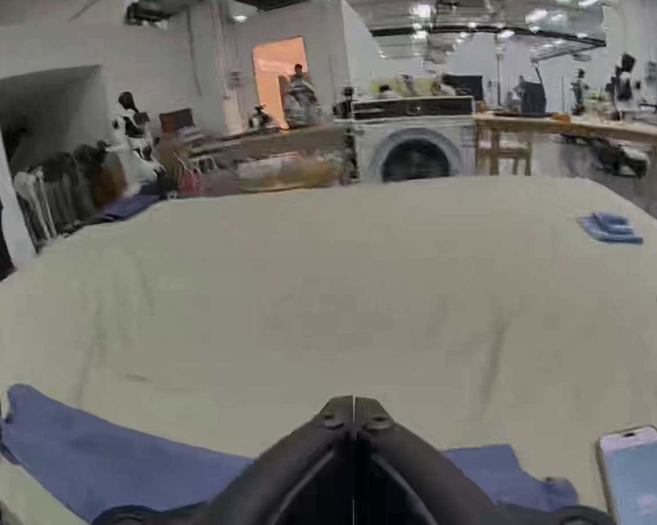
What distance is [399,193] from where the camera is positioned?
3.138ft

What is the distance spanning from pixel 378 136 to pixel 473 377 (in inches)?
54.86

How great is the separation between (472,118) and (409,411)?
57.49 inches

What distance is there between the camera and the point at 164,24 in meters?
5.00

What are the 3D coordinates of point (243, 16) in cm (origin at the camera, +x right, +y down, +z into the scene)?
(-190.4, -516.6, 542.4)

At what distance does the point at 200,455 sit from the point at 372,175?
1.53 meters

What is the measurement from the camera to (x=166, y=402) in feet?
1.15

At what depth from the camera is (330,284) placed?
0.55 m

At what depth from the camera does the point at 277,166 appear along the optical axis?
7.431 ft

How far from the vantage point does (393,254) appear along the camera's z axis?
0.61 metres

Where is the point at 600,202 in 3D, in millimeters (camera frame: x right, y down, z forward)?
(773, -172, 698)

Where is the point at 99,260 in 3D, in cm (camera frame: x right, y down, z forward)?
(-66.8, -0.4, 79.8)

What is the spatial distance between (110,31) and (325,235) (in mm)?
6122

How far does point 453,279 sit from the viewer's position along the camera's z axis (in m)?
0.50

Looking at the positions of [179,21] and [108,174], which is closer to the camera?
[108,174]

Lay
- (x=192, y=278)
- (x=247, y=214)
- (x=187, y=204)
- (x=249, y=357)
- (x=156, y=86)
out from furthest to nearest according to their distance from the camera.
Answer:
(x=156, y=86) → (x=187, y=204) → (x=247, y=214) → (x=192, y=278) → (x=249, y=357)

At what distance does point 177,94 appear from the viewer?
543.0 centimetres

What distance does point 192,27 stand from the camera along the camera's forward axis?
5057mm

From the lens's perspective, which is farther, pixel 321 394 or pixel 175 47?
pixel 175 47

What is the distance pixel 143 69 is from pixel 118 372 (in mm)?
6344

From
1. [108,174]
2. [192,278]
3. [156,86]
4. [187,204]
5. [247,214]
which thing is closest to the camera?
[192,278]

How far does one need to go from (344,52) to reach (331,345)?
6.65m

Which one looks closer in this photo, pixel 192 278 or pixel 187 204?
pixel 192 278
